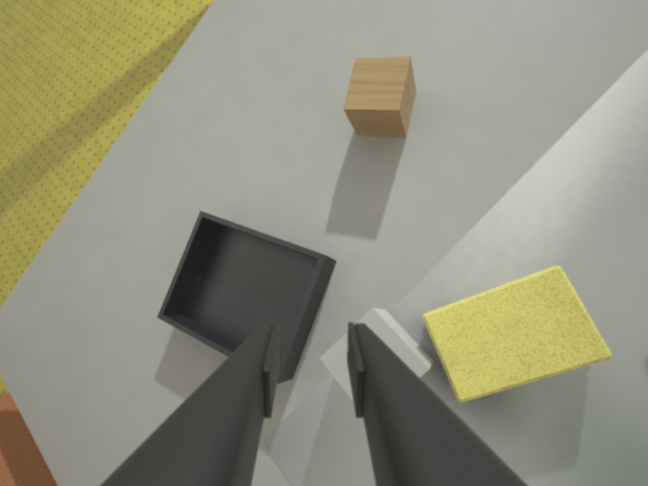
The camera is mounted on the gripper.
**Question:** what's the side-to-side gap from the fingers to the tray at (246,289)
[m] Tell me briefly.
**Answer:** About 0.062 meters left.

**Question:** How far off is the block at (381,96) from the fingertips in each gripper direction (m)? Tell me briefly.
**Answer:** Approximately 0.052 meters right, 0.103 meters up and 0.186 meters forward.

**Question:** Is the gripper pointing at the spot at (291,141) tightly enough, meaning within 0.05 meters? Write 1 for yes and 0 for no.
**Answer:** 0

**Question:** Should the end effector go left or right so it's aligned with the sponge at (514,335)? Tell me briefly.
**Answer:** Should be right.

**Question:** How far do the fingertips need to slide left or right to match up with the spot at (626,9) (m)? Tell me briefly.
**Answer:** About 0.231 meters right, I think.

